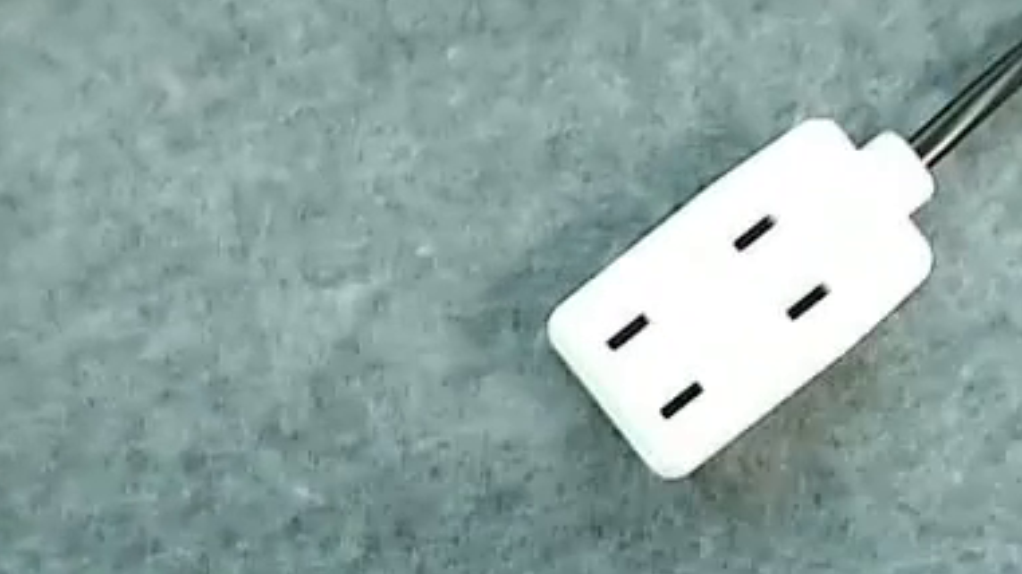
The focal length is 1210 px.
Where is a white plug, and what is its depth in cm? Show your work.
Position in the image: (798, 250)
Edge pixels: (603, 406), (918, 159)
Apparent span = sqrt((918 - 603)**2 + (406 - 159)**2) = 400 px
Physical span ~ 5.5 cm
Distance = focal length * physical span / apparent span = 1210 * 5.5 / 400 = 16.6 cm
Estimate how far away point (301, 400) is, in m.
0.19
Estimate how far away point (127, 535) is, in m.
0.19
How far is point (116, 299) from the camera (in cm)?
19.2
